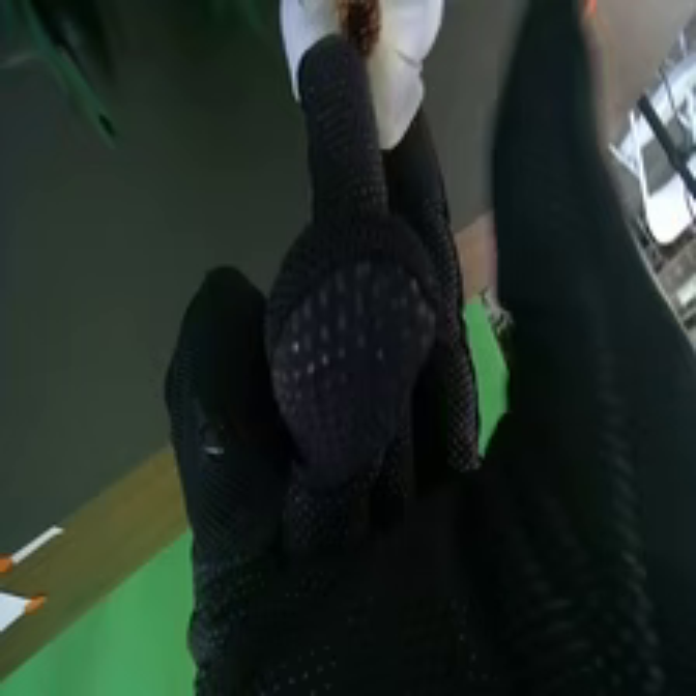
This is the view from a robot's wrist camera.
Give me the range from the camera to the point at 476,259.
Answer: Estimated at 39.6 centimeters.
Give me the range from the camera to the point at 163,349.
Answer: Estimated at 21.5 centimeters.
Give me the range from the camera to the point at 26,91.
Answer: Estimated at 11.3 centimeters.
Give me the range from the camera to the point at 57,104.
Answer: Estimated at 11.9 centimeters.
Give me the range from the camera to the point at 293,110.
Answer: Estimated at 16.4 centimeters.
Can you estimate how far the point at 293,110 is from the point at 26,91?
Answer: Roughly 9.5 centimeters.
